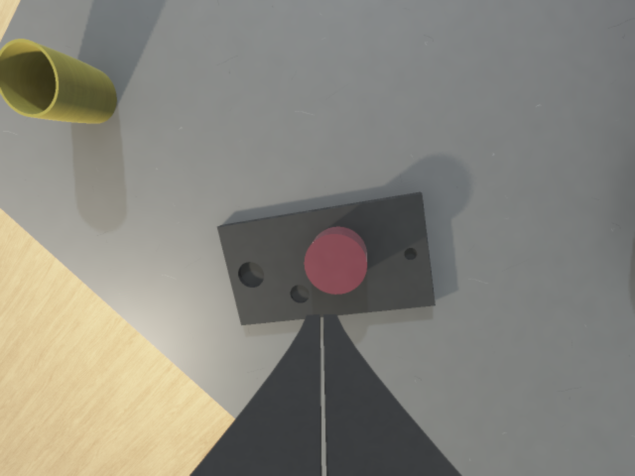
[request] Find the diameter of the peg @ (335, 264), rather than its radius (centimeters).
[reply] 4
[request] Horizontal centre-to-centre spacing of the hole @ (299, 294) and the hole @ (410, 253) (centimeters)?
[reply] 9
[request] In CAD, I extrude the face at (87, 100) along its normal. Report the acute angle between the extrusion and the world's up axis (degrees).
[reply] 88
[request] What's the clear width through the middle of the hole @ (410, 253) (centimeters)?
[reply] 1
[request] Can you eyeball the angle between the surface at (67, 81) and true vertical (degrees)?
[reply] 1
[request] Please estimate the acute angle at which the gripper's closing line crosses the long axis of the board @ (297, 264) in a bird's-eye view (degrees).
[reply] 10
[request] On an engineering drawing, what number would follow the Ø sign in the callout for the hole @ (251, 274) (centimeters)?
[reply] 2
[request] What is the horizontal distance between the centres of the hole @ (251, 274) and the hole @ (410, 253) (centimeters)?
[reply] 12
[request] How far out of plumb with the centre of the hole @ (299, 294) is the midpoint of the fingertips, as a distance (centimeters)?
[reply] 5
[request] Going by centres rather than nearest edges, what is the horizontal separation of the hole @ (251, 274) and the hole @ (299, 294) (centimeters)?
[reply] 4
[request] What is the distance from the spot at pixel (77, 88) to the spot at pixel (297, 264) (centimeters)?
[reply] 18
